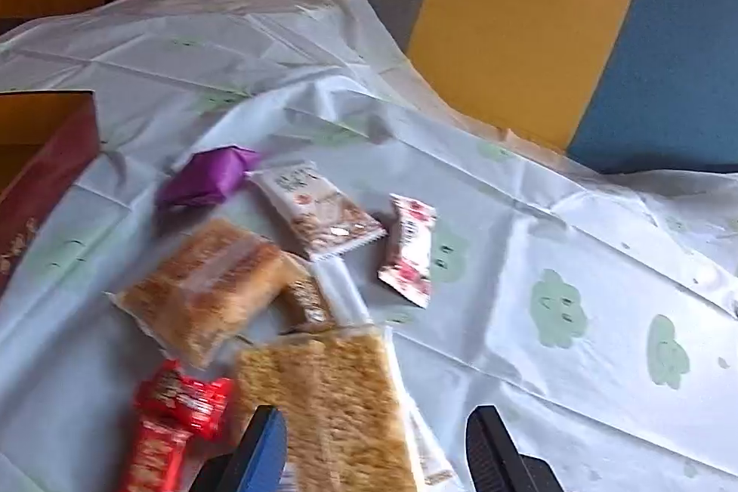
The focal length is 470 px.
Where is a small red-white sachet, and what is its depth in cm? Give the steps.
Position in the image: (412, 248)
Opposite edges: (386, 247), (430, 255)
Span in pixels = √((430 - 386)² + (255 - 247)²) = 45 px
True span ≈ 2.8 cm
Distance = focal length × true span / span in pixels = 470 × 2.8 / 45 = 29.2 cm
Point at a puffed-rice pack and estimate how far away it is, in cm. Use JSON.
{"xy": [331, 430], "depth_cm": 18.6}
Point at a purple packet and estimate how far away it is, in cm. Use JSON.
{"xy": [208, 177], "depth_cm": 27.5}
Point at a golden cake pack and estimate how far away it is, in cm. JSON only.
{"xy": [205, 285], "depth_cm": 21.7}
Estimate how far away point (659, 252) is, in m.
0.369
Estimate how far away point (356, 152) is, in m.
0.350
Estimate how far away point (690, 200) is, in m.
0.700
